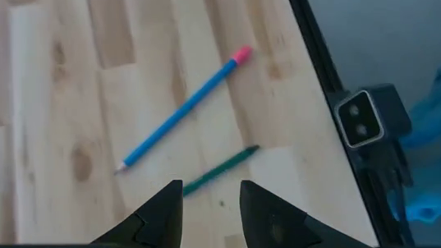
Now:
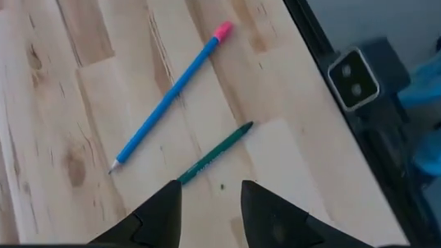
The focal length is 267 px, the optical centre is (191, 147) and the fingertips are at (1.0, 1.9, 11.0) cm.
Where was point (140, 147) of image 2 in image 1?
[148, 153]
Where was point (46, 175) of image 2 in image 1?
[52, 166]
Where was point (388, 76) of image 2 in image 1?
[391, 122]
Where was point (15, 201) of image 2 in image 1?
[18, 189]
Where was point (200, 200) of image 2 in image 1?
[201, 214]
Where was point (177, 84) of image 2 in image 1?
[192, 100]
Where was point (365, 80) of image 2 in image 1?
[370, 122]
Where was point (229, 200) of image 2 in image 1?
[227, 217]
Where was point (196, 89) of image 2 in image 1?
[210, 105]
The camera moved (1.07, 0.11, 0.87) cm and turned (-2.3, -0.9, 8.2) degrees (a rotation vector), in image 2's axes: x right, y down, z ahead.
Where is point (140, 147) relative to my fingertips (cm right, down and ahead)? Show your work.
Match in image 1: (148, 153)
Lens distortion: small
With the camera's turn undone = (148, 153) rotated by (2.3, 0.9, -8.2) degrees = (153, 148)
Disparity in x = 153 − 140 = 13 px
Pixels from centre = 153 − 191 = -38 px
Depth = (focal length × move right − pixels from centre × move ahead) ÷ disparity = (267 × 1.07 − (-38) × 0.87) ÷ 13 = (285.69 − (-33.06)) ÷ 13 = 318.75 ÷ 13 = 24.5 cm
Right of the camera = (x − centre x) × depth ÷ focal length = (140 − 191) × 24.5 ÷ 267 = -4.7 cm
Down from the camera = (y − centre y) × depth ÷ focal length = (147 − 147) × 24.5 ÷ 267 = 0.0 cm
From the fingertips = (right, down, depth) − fingertips = (-4.7, 0.0, 24.5) − (1.0, 1.9, 11.0) = (-5.7, -1.9, 13.5) cm
Is that point where the fingertips would close? no
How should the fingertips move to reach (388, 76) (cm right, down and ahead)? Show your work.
Match in image 1: (391, 122)
Lens distortion: small
With the camera's turn undone = (391, 122) rotated by (2.3, 0.9, -8.2) degrees = (392, 82)
Disparity in y = 82 − 76 = 6 px, too small to triangulate
Estimated depth ≈ 19.2 cm
Right of the camera ≈ 14.3 cm
Down from the camera ≈ -5.2 cm
From the fingertips = (right, down, depth) − fingertips = (14.3, -5.2, 19.2) − (1.0, 1.9, 11.0) = (13.3, -7.1, 8.2) cm
Is that point where the fingertips would close? no
